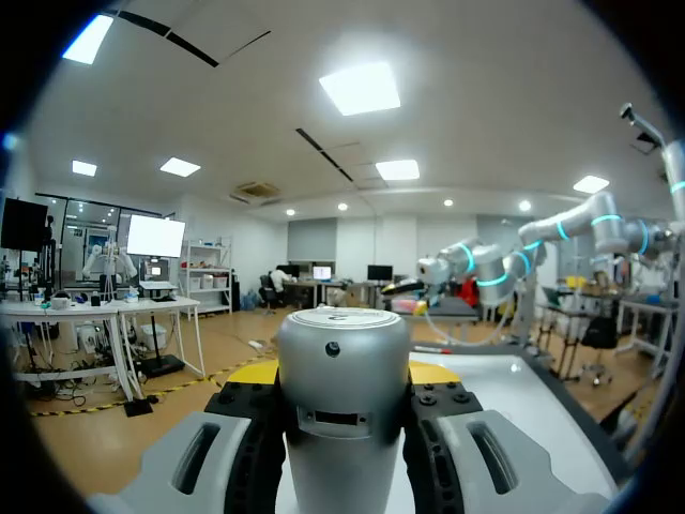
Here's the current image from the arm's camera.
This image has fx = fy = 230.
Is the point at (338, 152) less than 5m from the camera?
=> yes
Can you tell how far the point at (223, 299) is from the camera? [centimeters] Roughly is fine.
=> about 449cm
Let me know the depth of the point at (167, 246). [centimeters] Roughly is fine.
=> about 165cm
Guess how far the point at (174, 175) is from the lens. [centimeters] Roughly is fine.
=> about 288cm
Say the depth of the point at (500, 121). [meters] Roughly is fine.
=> about 1.67m
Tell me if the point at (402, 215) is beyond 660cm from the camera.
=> no
